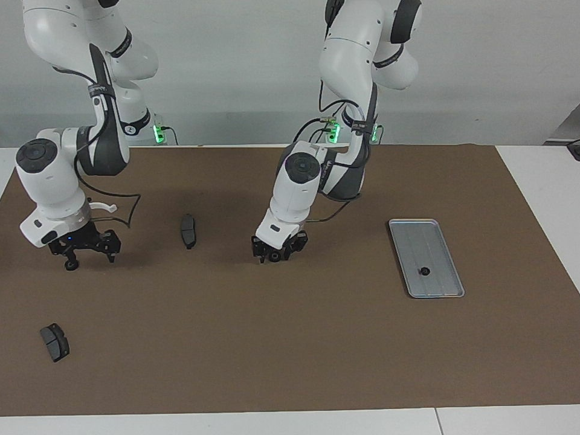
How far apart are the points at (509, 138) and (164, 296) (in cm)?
220.0
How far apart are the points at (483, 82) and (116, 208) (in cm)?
183.7
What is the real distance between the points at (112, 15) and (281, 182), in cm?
65.6
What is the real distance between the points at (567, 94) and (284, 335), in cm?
207.7
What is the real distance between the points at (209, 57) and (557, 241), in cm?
144.3
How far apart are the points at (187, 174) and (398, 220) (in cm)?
64.9
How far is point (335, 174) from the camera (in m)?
0.771
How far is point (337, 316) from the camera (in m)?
0.903
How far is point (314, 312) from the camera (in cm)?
90.8
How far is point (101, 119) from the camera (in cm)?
72.1
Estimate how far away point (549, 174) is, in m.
1.206
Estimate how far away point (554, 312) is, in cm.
92.8
